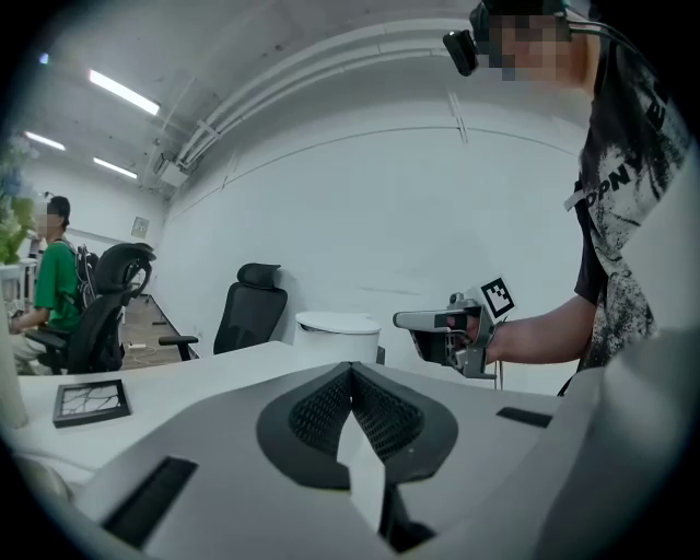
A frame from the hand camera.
Input: How do the spot at pixel (403, 189) and the spot at pixel (234, 287) compare, which is closer to the camera?
A. the spot at pixel (234, 287)
B. the spot at pixel (403, 189)
Output: B.
Input: Please tell me the depth of the spot at pixel (258, 236) as seen from the camera.
A. 120.9 cm
B. 171.7 cm
Output: A.
Input: Looking at this photo, what's the depth of the spot at pixel (337, 234)?
A. 94.8 cm
B. 52.6 cm
Output: A.
